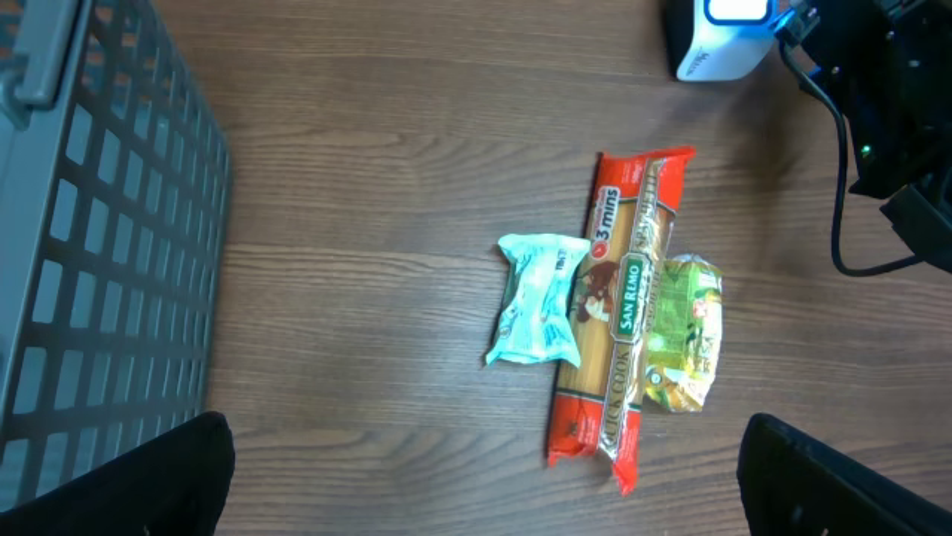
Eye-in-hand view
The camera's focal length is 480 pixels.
**In the wrist cam view, is the grey basket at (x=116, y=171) up or down from where the gripper points, and by how much in millimetres? Just the number. Use signs: + is down.**
-6

**Which way is the grey basket from the fingertips, left or right, and how far in millimetres? Just the number. Count right as positive.**
-194

**What is the remaining forward travel for the fingers to reach the grey basket in millimetres? Just the number.**
181

